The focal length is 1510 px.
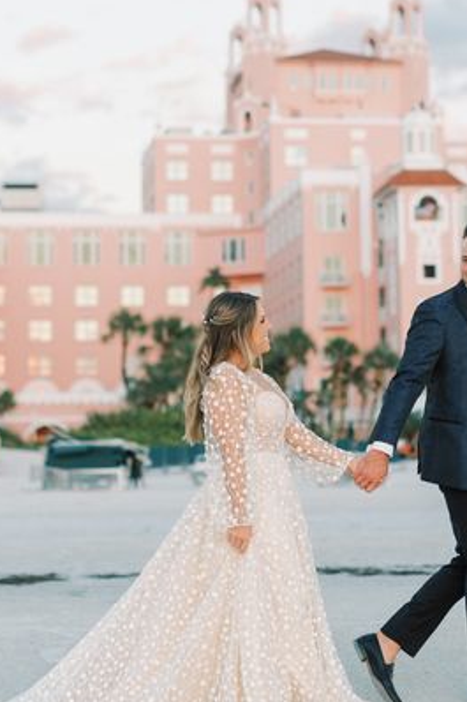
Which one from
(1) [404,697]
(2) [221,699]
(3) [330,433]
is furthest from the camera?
(3) [330,433]

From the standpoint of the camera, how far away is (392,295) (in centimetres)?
7537

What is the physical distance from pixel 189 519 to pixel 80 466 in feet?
94.7

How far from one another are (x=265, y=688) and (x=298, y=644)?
0.21m

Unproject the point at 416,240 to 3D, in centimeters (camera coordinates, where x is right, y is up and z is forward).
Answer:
(904, 542, 7419)

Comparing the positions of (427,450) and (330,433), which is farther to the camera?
(330,433)

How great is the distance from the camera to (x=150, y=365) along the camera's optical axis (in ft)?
254

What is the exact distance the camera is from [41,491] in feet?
108

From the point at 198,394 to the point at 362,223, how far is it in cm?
7430

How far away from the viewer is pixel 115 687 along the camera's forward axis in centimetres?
537

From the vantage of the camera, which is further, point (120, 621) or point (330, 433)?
point (330, 433)

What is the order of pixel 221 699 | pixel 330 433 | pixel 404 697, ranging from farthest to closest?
pixel 330 433 > pixel 404 697 > pixel 221 699

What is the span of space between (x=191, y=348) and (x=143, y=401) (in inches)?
162

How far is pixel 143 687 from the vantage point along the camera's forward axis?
5351 mm

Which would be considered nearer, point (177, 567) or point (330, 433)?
point (177, 567)

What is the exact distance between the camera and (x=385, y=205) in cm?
7736

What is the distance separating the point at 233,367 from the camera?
5.56 metres

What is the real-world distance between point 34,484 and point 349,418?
133 ft

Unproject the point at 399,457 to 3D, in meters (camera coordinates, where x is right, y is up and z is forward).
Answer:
(5.65, -3.63, 51.74)

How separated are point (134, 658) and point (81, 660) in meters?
0.20

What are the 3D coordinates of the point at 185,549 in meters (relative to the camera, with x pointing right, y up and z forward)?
(-0.17, -0.71, 5.54)

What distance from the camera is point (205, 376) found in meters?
5.66

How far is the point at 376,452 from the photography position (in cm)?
586
